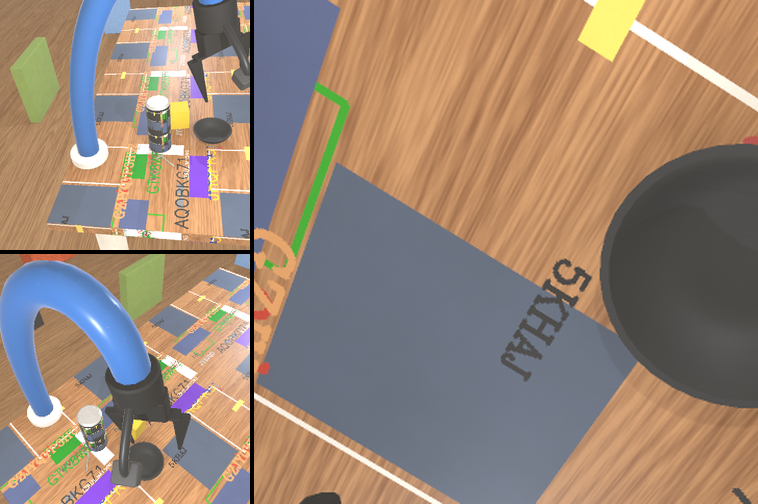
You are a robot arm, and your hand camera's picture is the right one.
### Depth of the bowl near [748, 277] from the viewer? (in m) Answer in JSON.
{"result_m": 0.216}

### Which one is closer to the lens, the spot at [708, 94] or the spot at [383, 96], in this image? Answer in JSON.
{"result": "spot at [708, 94]"}

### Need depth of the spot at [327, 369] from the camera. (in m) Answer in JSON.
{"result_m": 0.310}

